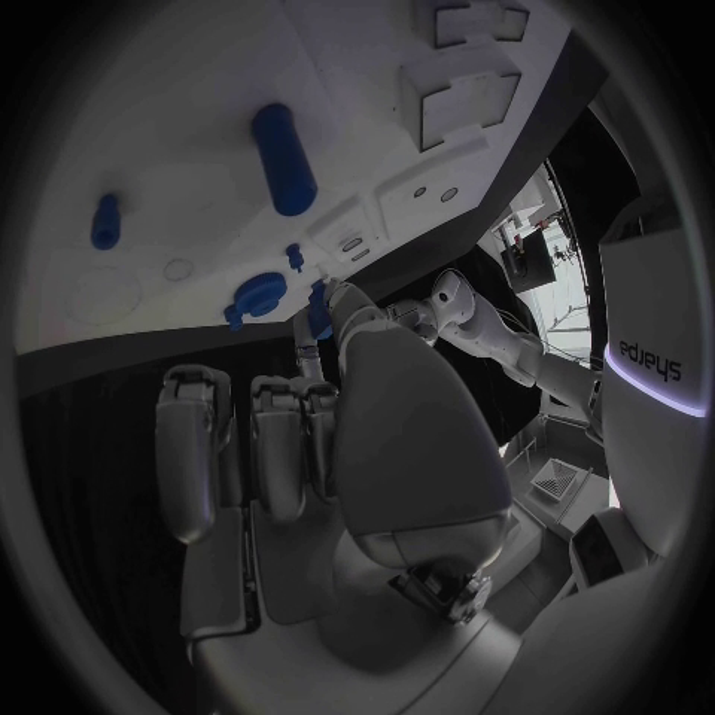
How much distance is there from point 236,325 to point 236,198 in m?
0.15

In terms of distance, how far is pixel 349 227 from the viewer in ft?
0.58

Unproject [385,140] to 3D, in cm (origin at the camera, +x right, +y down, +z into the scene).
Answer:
(2.2, -11.6, 10.3)

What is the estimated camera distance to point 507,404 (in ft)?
3.67

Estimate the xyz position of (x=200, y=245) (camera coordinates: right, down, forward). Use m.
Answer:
(-0.104, -0.062, 0.106)

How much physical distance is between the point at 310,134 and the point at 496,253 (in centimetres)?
171.0

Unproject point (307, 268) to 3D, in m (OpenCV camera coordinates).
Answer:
(-0.054, -0.087, 0.234)

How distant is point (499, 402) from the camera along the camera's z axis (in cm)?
112.2

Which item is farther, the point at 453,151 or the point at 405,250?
the point at 405,250

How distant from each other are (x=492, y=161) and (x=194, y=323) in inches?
14.22

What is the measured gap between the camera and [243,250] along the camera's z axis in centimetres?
14.1

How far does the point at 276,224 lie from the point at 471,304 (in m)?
0.40

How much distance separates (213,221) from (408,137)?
13.7 cm

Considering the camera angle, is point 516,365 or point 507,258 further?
point 507,258

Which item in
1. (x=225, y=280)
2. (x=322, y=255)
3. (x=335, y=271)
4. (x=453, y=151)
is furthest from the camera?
(x=335, y=271)

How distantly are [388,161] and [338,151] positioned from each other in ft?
0.15

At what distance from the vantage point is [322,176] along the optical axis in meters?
0.11

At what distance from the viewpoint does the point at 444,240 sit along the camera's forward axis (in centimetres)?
37.5

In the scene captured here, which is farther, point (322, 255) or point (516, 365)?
point (516, 365)

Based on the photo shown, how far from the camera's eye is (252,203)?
0.10 m

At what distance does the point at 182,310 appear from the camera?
0.507 feet

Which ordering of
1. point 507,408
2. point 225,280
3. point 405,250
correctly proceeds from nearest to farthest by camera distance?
point 225,280, point 405,250, point 507,408

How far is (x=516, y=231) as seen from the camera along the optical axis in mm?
1120
